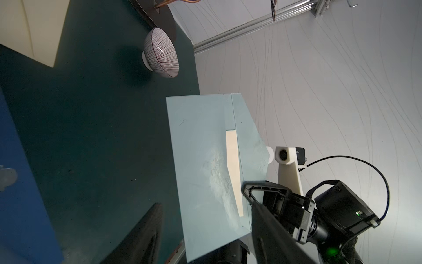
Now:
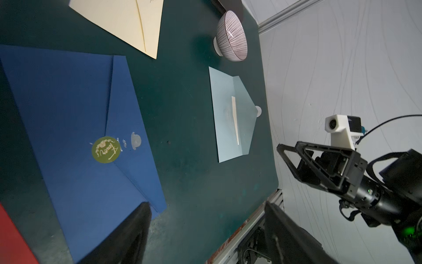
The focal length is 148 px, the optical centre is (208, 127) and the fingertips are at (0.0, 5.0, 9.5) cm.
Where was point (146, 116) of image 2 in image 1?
[32, 140]
